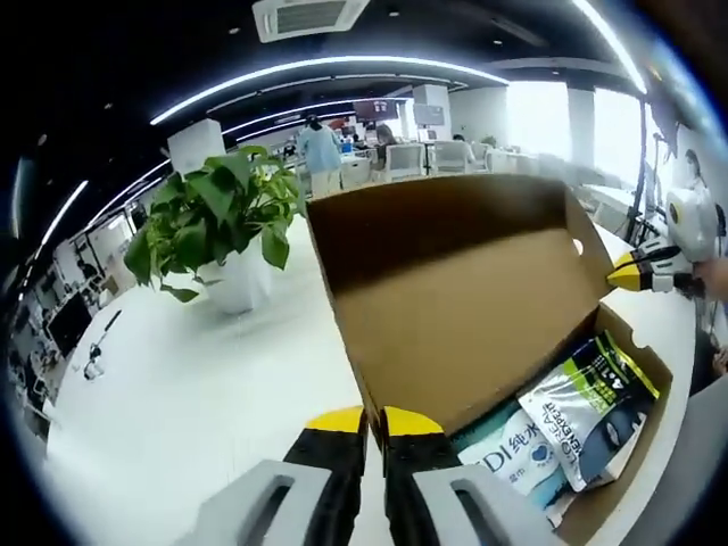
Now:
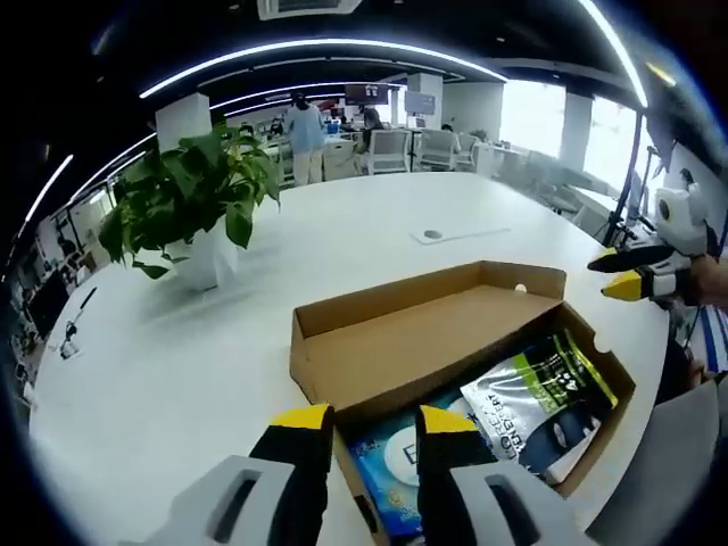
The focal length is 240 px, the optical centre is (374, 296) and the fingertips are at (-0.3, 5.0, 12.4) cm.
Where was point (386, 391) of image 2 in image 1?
[456, 412]
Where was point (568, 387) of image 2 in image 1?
[614, 386]
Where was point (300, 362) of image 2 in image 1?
[357, 377]
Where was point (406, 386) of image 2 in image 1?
[473, 406]
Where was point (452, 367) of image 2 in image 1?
[512, 383]
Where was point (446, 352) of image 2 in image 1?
[505, 365]
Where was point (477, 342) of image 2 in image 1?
[533, 353]
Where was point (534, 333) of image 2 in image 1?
[578, 338]
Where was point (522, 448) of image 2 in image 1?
[581, 451]
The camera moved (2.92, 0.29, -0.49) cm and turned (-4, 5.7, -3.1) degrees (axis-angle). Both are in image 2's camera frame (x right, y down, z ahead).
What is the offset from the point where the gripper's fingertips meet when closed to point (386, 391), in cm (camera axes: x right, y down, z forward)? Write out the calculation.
Match in image 1: (456, 412)
Lens distortion: too large to triangulate
Estimated depth ~ 16.3 cm
Right of the camera ~ 0.8 cm
Down from the camera ~ 6.8 cm
From the fingertips = (right, down, depth) - fingertips = (0.8, 6.8, 16.3) - (-0.3, 5.0, 12.4) = (1.1, 1.8, 3.9) cm
Between the fingers? no
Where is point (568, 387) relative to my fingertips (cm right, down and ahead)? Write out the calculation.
Match in image 1: (614, 386)
Lens distortion: too large to triangulate
Estimated depth ~ 16.9 cm
Right of the camera ~ 19.3 cm
Down from the camera ~ 9.0 cm
From the fingertips = (right, down, depth) - fingertips = (19.3, 9.0, 16.9) - (-0.3, 5.0, 12.4) = (19.6, 4.0, 4.5) cm
Between the fingers? no
